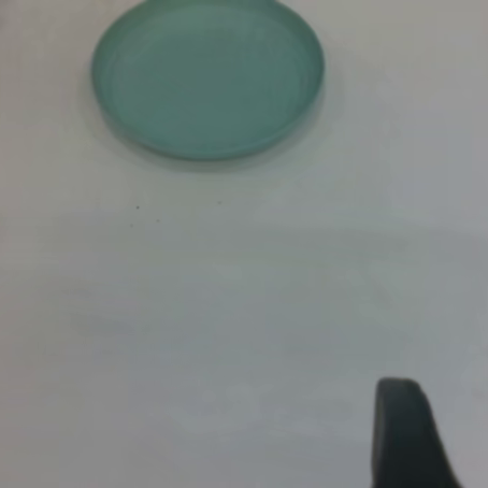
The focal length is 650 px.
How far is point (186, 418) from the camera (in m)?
0.435
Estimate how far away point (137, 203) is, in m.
0.525
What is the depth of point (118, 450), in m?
0.424
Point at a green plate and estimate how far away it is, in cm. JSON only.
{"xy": [202, 80], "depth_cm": 59.0}
